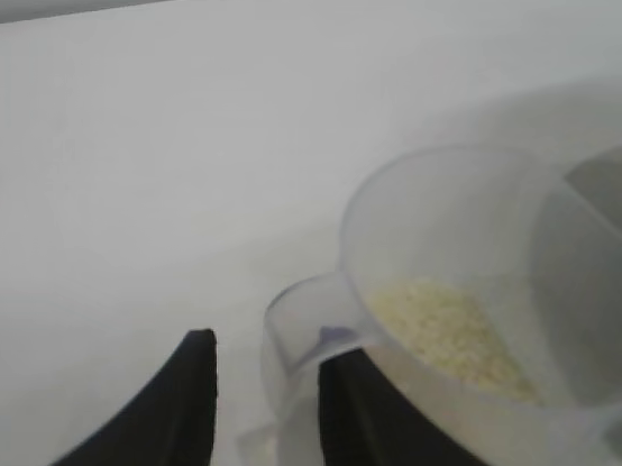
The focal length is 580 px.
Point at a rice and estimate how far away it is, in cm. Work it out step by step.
Position in the image: (448, 334)
Edge pixels: (391, 287), (533, 394)
Apparent size = √((533 - 391)² + (394 - 287)²) = 178 px
Physical size ≈ 5.7 cm
Depth = focal length × physical size / apparent size = 580 × 5.7 / 178 = 18.6 cm
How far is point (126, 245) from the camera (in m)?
0.225
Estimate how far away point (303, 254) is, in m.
0.223
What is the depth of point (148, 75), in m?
0.310
